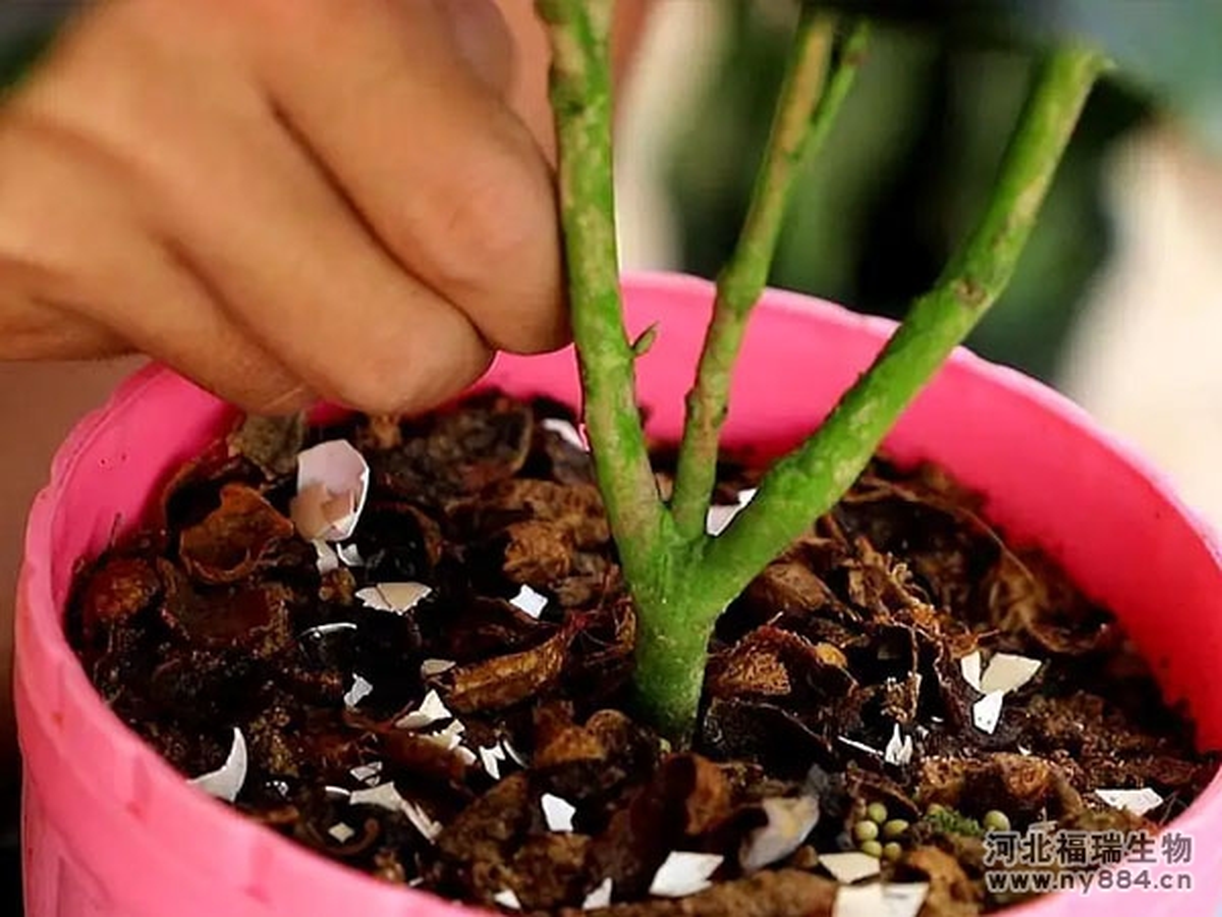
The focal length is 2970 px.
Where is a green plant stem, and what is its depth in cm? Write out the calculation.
Position in the image: (913, 337)
Opposite edges: (726, 602), (1100, 60)
Apparent size = sqrt((1100 - 726)^2 + (602 - 60)^2) = 659 px
Actual size ≈ 7.9 cm
Depth = focal length * actual size / apparent size = 2970 * 7.9 / 659 = 35.6 cm
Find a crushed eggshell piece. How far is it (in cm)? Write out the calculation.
Position in the image: (328, 492)
Opposite edges: (320, 538), (341, 441)
Apparent size = sqrt((341 - 320)^2 + (538 - 441)^2) = 99 px
Actual size ≈ 1.5 cm
Depth = focal length * actual size / apparent size = 2970 * 1.5 / 99 = 45.0 cm
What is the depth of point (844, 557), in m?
0.444
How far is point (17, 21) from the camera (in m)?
0.316
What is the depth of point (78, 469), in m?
0.416
